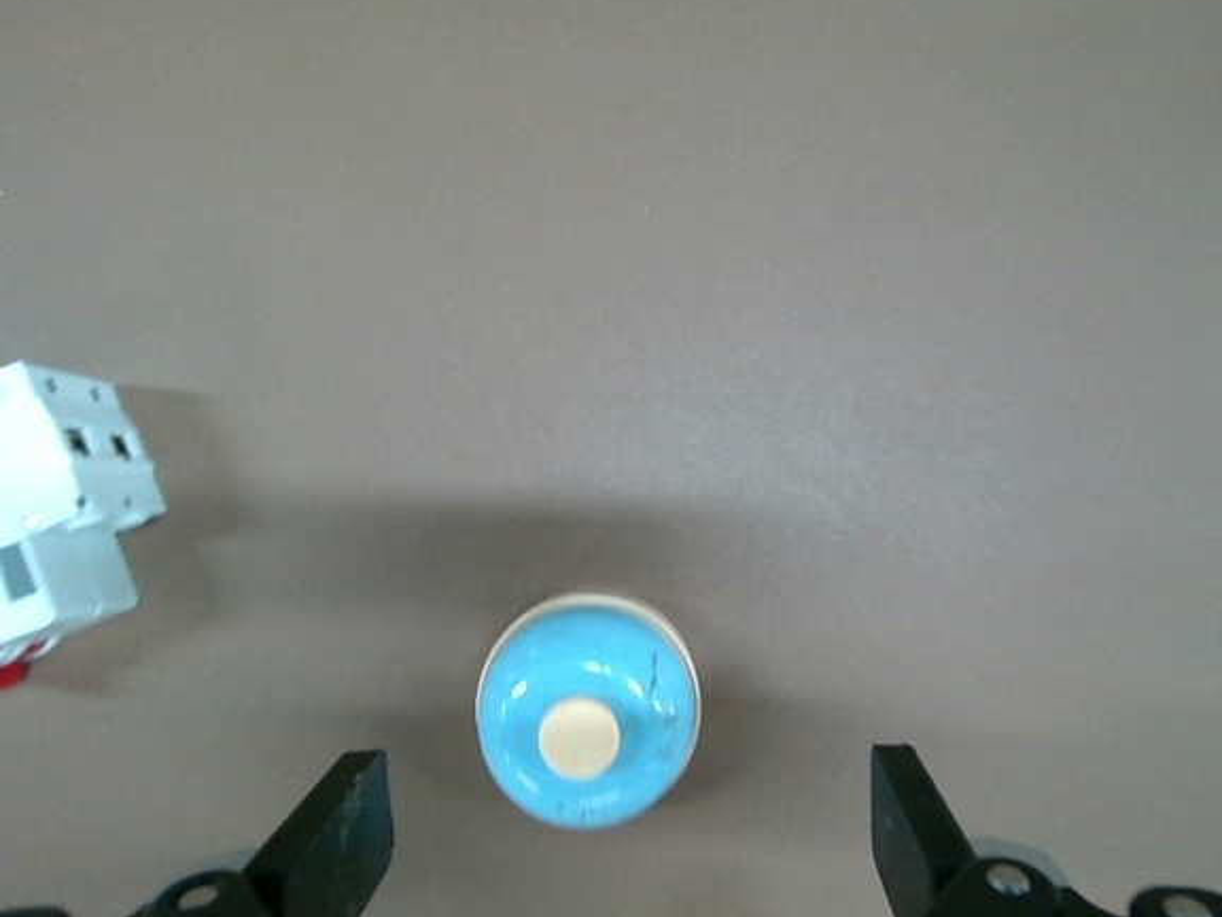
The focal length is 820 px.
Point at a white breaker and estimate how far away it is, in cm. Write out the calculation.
Position in the image: (77, 472)
Opposite edges: (82, 376), (82, 629)
Span in the image = 629 - 376 = 253 px
True span ≈ 7.0 cm
Depth = focal length × true span / span in the image = 820 × 7.0 / 253 = 22.7 cm
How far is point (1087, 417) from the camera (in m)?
0.25
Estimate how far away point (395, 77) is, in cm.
24.9
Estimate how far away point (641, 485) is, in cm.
24.6
